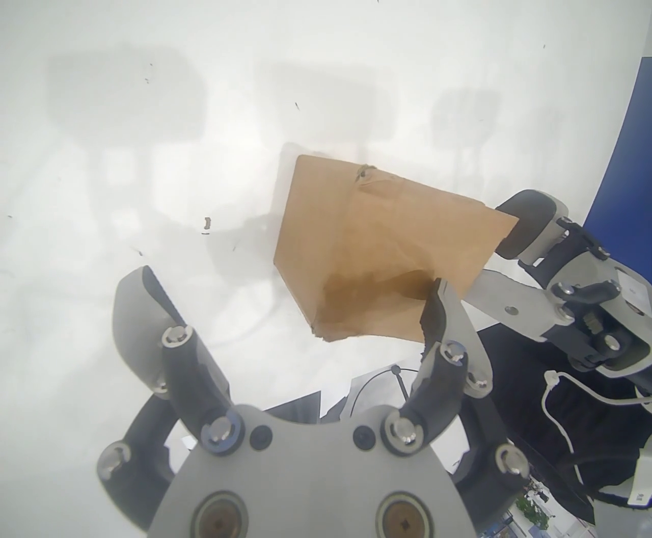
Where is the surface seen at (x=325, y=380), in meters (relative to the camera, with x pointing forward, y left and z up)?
(0.276, -0.010, -0.127)

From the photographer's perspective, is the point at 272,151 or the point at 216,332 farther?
the point at 216,332

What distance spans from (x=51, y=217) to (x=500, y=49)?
0.326 meters

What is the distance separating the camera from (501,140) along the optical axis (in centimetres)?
21.2

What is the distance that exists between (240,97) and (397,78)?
10.5cm

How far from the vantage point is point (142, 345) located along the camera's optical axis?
72mm

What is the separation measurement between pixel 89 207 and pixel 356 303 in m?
0.154

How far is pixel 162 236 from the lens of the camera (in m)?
0.149

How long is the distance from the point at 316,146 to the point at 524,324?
0.157 m

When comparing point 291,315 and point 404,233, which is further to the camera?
point 291,315

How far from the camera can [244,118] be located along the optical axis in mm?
138

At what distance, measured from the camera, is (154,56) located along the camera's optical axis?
11.1 centimetres

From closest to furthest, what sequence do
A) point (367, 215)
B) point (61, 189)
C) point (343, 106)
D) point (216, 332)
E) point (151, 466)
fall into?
point (151, 466) → point (367, 215) → point (61, 189) → point (343, 106) → point (216, 332)

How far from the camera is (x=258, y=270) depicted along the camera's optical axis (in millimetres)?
183

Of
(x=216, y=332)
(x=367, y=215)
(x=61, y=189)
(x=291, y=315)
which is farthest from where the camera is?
(x=291, y=315)

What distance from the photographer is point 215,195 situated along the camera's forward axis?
5.91 inches

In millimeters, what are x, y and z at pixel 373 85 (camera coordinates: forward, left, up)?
(154, -37, 119)

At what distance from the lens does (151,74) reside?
11.4 cm

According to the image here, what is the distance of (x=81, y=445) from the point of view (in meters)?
0.191

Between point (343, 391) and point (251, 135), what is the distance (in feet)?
3.038

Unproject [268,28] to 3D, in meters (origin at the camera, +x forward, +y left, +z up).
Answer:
(0.122, 0.026, 0.128)

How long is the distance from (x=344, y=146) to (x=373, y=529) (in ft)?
0.595

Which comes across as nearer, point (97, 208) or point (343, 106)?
point (97, 208)
